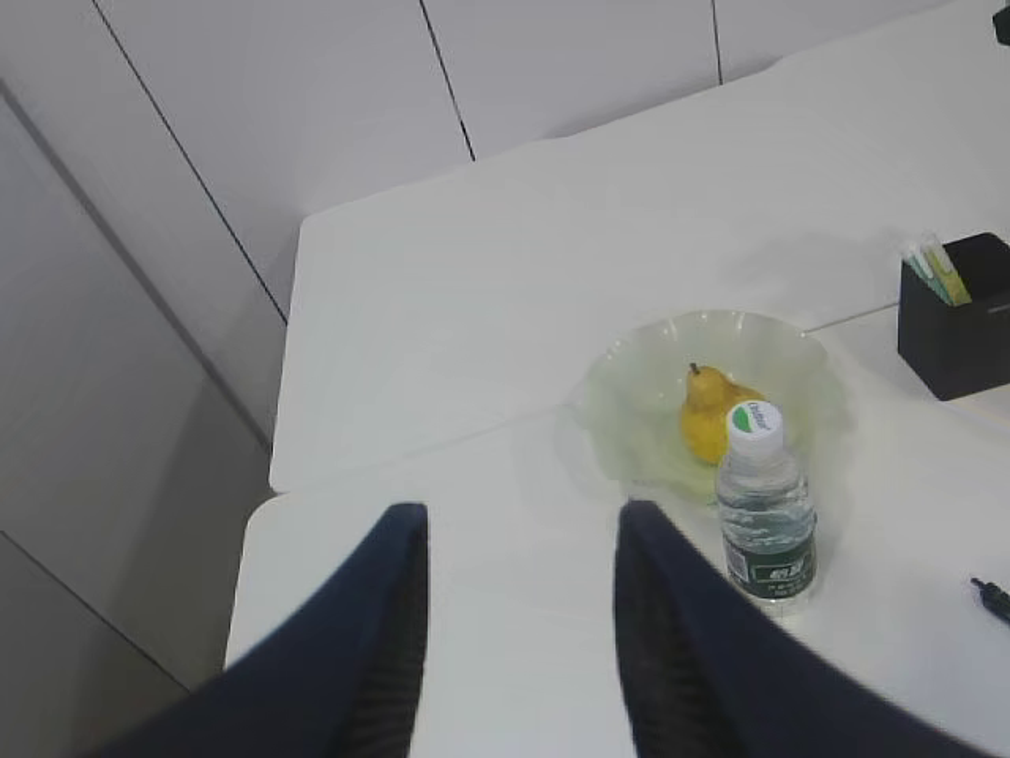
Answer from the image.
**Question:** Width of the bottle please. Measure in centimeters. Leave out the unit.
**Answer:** 5.4

